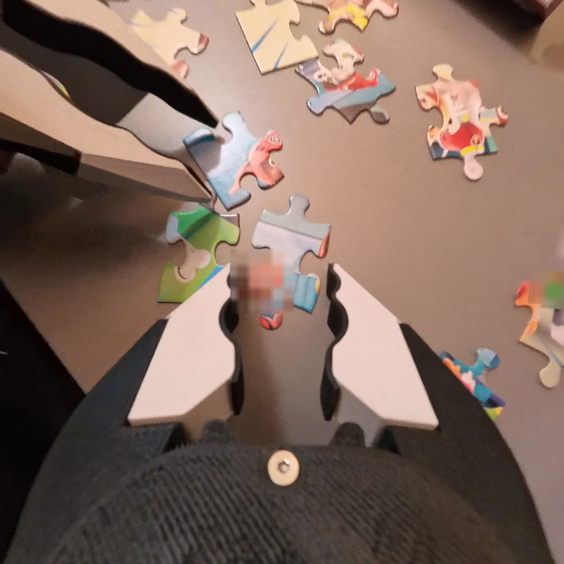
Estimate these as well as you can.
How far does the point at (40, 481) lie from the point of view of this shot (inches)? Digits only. 2.0
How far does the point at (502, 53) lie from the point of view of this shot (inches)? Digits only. 7.5
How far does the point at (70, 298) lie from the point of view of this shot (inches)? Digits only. 6.2
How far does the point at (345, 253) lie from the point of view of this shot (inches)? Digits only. 6.4
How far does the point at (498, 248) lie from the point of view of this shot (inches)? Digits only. 6.3
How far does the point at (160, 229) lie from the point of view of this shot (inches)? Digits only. 6.5
